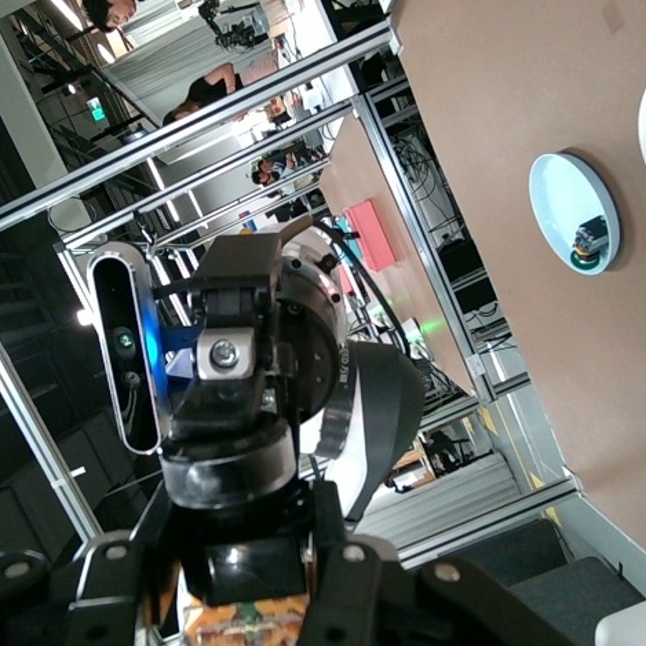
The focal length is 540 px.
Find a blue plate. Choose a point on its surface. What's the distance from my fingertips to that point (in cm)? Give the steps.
Where the fingertips would meet: pixel (252, 511), depth ≈ 16.4 cm
Blue plate: pixel (566, 192), depth ≈ 75.1 cm
Forward = object depth − fingertip depth = 75.1 − 16.4 = 58.7 cm
Right of the fingertips ≈ 40.7 cm
Down from the fingertips ≈ -23.8 cm
Total distance = √(forward² + right² + down²) = √(58.7² + 40.7² + (-23.8)²) = 75.3 cm
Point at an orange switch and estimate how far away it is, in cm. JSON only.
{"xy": [249, 626], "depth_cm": 13.4}
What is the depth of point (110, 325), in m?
0.226
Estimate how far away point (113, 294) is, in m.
0.223
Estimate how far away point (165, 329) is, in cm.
22.0
